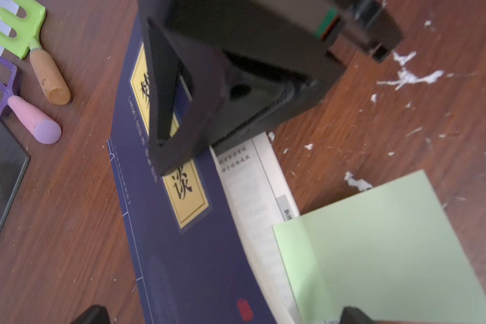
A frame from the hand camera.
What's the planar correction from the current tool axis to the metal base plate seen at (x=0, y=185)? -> left: 0.305 m, down: 0.073 m
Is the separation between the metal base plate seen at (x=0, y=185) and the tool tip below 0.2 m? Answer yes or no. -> no
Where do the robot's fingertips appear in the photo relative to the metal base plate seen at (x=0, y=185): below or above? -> below
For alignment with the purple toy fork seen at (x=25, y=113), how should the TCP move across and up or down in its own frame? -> left: 0.222 m, up: 0.023 m
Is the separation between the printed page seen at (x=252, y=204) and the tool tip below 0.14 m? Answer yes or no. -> yes
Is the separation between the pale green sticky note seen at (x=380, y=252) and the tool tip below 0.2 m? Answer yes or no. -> yes
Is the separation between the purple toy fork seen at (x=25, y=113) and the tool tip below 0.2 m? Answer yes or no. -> no
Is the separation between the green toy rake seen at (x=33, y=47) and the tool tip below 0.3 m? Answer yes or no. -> no
